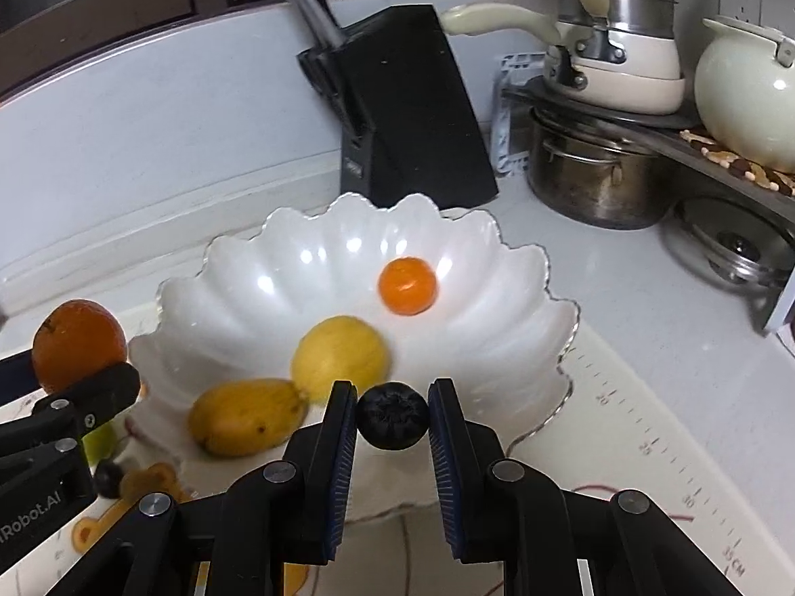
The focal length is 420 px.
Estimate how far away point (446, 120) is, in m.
0.394
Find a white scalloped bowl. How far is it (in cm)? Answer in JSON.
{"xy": [496, 331], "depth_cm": 29.2}
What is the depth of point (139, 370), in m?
0.224
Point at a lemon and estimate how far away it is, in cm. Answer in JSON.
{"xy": [342, 347], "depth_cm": 24.2}
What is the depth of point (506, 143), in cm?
50.8
